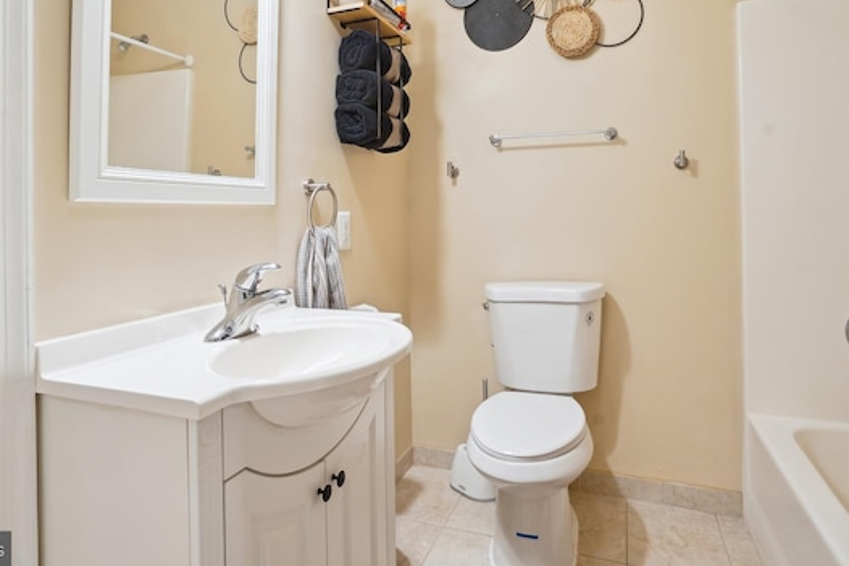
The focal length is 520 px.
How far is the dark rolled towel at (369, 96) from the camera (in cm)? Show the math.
Edge pixels: (335, 84), (409, 100)
Actual size ≈ 24.9 cm
Size in the image = sqrt((409 - 335)^2 + (100 - 84)^2) = 76 px
Distance from the camera = focal length * actual size / size in the image = 520 * 24.9 / 76 = 170.4 cm
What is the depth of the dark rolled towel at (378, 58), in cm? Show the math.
Edge pixels: (337, 52), (410, 69)
Actual size ≈ 24.7 cm
Size in the image = sqrt((410 - 337)^2 + (69 - 52)^2) = 75 px
Distance from the camera = focal length * actual size / size in the image = 520 * 24.7 / 75 = 171.3 cm
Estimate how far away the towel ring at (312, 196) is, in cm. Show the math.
Edge pixels: (309, 178), (314, 227)
Actual size ≈ 15.1 cm
Size in the image = sqrt((314 - 309)^2 + (227 - 178)^2) = 49 px
Distance from the camera = focal length * actual size / size in the image = 520 * 15.1 / 49 = 160.2 cm
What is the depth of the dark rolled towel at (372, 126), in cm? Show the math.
Edge pixels: (334, 119), (410, 138)
Actual size ≈ 25.7 cm
Size in the image = sqrt((410 - 334)^2 + (138 - 119)^2) = 78 px
Distance from the camera = focal length * actual size / size in the image = 520 * 25.7 / 78 = 171.3 cm
